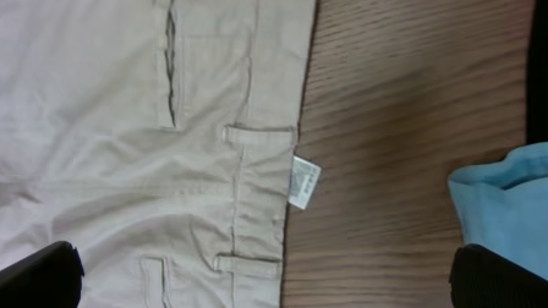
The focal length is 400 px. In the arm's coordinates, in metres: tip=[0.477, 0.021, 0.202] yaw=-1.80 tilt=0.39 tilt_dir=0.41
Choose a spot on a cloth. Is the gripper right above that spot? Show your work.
Cloth: pixel (515, 194)
Spot straight below the gripper: (333, 133)
Error right in the picture ≈ 0.121 m
Error up in the picture ≈ -0.033 m
Picture right, in the arm's axes = (cos(yaw), sin(yaw)) = (cos(-1.80), sin(-1.80)) = (-0.227, -0.974)
Picture up, in the arm's axes = (-sin(yaw), cos(yaw)) = (0.974, -0.227)
Move = error right * picture right + error up * picture up = 0.121 * (-0.227, -0.974) + (-0.033) * (0.974, -0.227) = (-0.060, -0.110) m
Target = tip + move = (0.477, 0.021) + (-0.060, -0.110) = (0.417, -0.089) m
Length of the move = sqrt((-0.060)^2 + (-0.110)^2) = 0.125 m
Lined up (within 0.02 m)? 0.125 >= 0.02, so no
